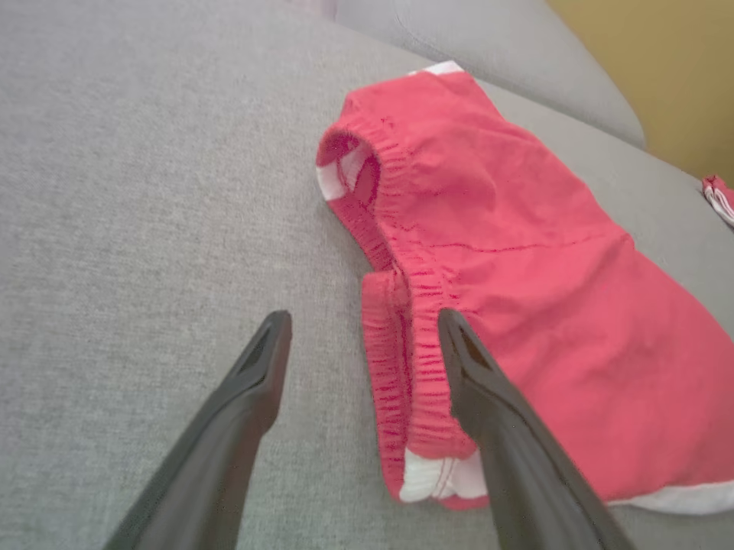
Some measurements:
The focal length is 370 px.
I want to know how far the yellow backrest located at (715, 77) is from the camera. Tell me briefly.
Around 66.8 cm.

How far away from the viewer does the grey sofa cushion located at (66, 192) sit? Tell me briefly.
Its depth is about 15.7 cm.

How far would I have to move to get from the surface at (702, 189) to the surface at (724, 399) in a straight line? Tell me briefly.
About 41.5 cm apart.

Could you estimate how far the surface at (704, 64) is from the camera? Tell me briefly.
Looks like 69.2 cm.

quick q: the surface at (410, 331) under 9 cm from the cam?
No

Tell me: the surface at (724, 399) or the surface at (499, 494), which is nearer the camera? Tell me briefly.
The surface at (499, 494) is closer to the camera.

